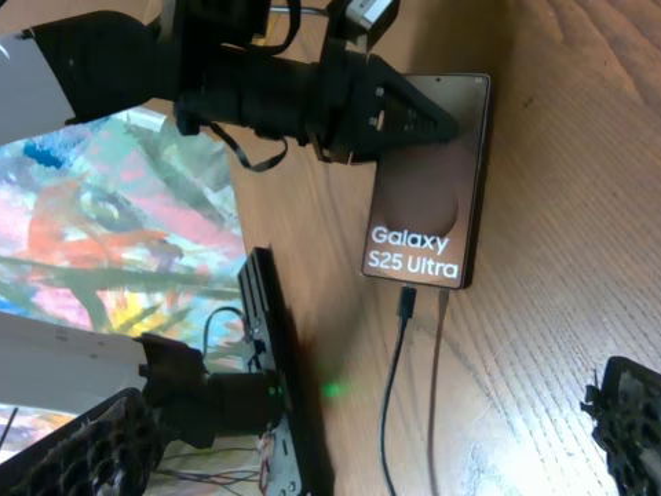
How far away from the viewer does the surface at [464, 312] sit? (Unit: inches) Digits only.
12.3
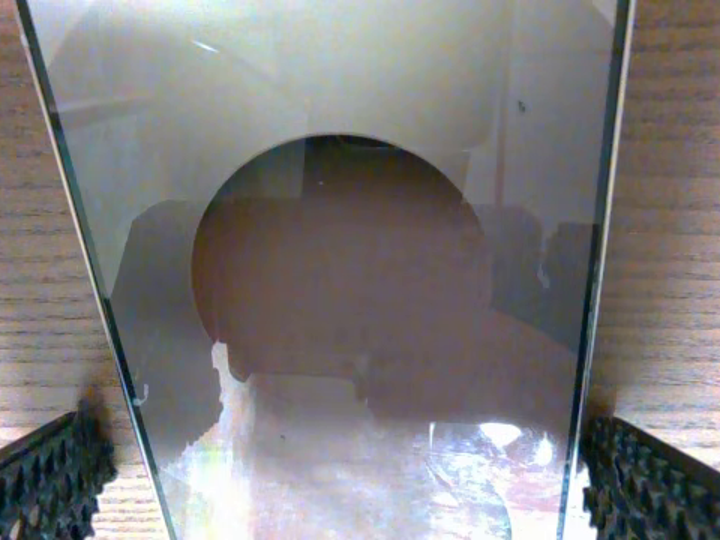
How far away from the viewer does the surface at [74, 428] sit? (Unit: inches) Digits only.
3.3
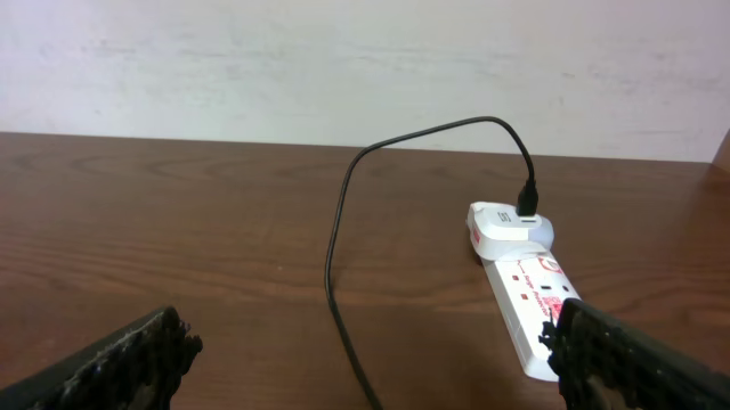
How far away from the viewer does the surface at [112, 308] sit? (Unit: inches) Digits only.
12.3
